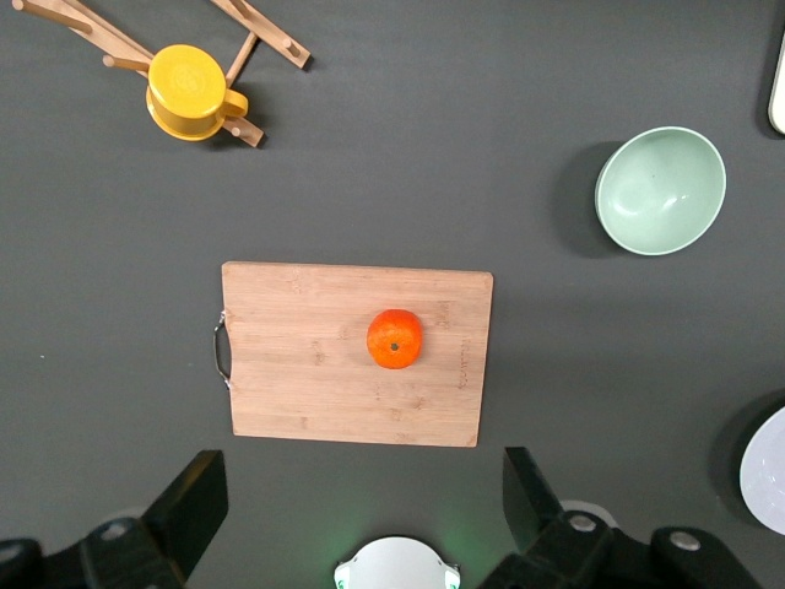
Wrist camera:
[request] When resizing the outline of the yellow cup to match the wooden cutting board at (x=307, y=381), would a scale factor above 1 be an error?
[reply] no
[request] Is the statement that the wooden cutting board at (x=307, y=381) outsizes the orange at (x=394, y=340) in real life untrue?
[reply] no
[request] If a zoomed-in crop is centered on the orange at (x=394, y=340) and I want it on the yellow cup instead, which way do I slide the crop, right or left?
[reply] left
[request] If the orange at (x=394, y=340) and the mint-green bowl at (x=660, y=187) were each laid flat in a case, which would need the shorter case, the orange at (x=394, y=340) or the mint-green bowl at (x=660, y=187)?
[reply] the orange
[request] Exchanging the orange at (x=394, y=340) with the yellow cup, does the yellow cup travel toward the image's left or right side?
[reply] right
